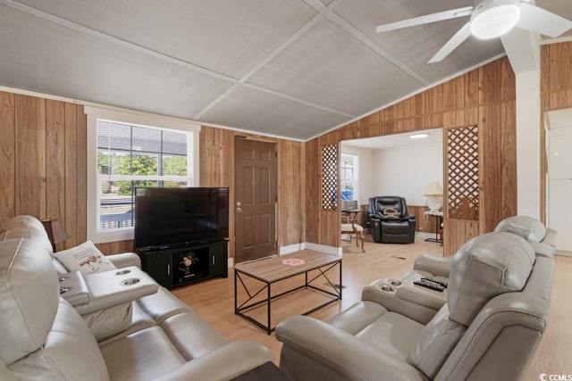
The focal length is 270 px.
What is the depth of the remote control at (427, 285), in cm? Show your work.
Edges: (414, 281), (444, 289)
Physical size parallel to the image plane: about 21.3 cm
Apparent size = sqrt((444 - 414)^2 + (289 - 281)^2) = 31 px
Distance from the camera = focal length * physical size / apparent size = 270 * 21.3 / 31 = 185.5 cm
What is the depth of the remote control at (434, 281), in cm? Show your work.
Edges: (422, 277), (447, 287)
Physical size parallel to the image plane: about 19.8 cm
Apparent size = sqrt((447 - 422)^2 + (287 - 277)^2) = 27 px
Distance from the camera = focal length * physical size / apparent size = 270 * 19.8 / 27 = 198.0 cm
